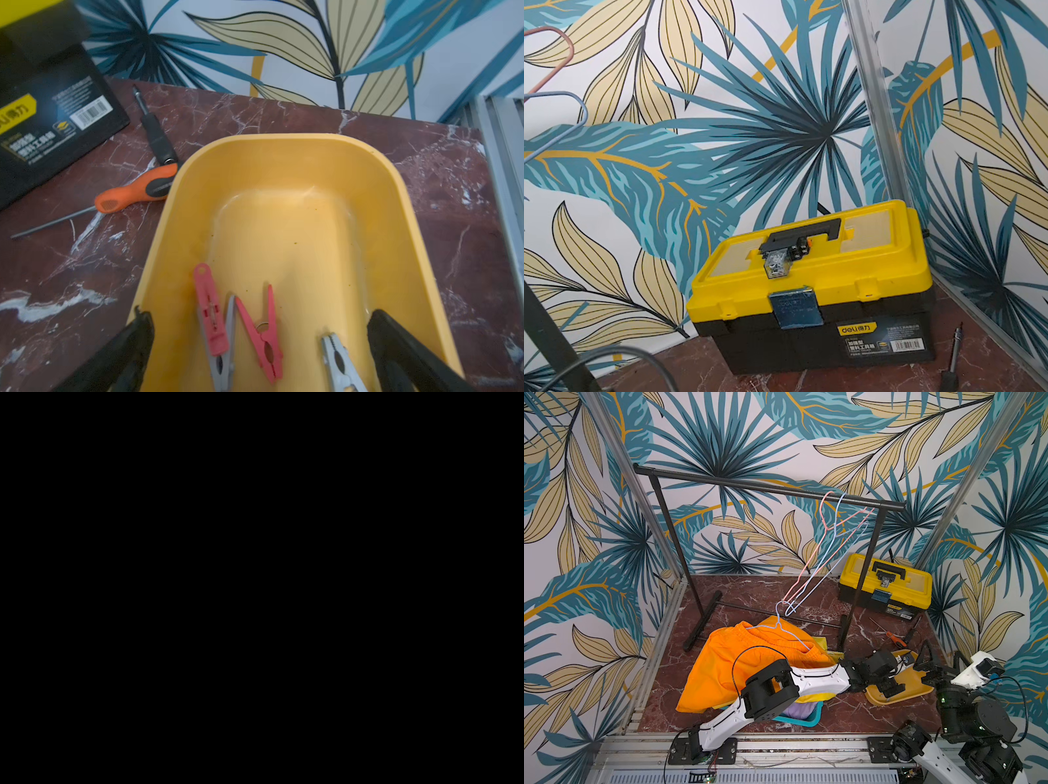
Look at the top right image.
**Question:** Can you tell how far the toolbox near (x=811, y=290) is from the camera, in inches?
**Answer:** 18.2 inches

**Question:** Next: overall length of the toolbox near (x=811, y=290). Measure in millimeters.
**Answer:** 349 millimeters

